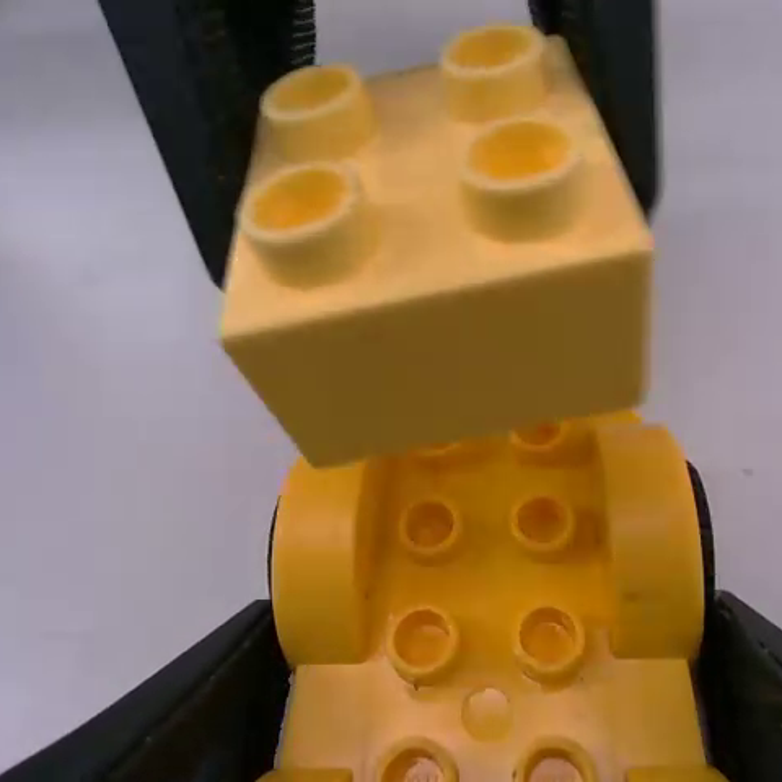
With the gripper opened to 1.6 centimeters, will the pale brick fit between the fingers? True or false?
false
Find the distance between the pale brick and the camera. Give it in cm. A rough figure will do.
In camera coordinates, the pale brick has a depth of 5 centimeters.
